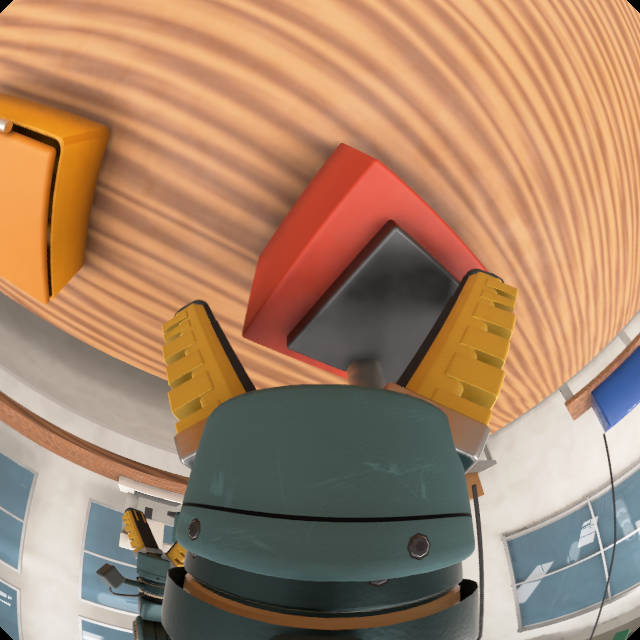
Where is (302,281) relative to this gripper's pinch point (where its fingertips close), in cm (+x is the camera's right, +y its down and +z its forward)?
(-1.4, -1.3, 0.2)

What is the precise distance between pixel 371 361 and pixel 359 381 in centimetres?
1.4

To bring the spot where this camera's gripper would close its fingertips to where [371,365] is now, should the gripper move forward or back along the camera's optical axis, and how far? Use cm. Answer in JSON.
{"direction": "forward", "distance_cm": 1.9}

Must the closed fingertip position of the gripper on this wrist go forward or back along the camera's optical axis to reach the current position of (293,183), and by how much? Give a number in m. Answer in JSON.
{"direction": "forward", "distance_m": 0.052}

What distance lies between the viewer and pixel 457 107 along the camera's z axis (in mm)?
130

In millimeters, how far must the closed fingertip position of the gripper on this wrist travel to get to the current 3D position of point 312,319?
12

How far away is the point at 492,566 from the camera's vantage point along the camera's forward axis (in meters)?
1.877

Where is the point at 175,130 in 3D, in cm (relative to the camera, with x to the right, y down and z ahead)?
(-9.9, -12.9, 13.1)

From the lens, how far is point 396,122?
14.2cm

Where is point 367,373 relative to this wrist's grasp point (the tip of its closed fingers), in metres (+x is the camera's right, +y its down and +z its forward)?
(0.018, 0.032, 0.015)

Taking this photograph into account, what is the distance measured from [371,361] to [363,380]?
0.51 inches

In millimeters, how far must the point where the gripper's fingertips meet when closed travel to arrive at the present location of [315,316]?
10

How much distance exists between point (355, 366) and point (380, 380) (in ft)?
0.052

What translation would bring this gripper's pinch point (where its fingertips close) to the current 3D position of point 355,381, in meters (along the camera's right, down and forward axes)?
(0.012, 0.036, 0.015)

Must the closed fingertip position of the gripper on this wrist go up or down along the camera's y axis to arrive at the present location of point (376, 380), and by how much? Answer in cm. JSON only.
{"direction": "down", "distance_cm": 3.5}

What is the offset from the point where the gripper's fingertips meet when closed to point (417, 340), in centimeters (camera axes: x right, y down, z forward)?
(4.6, 1.5, 2.0)

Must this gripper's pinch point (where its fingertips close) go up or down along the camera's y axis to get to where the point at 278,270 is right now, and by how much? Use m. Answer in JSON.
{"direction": "up", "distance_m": 0.020}

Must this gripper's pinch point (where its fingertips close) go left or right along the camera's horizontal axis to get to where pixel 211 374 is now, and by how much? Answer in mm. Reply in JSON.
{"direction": "left", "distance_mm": 40}

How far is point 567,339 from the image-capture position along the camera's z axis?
33.3 centimetres

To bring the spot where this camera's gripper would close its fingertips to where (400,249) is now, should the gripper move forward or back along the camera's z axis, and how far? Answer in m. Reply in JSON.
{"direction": "back", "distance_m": 0.018}
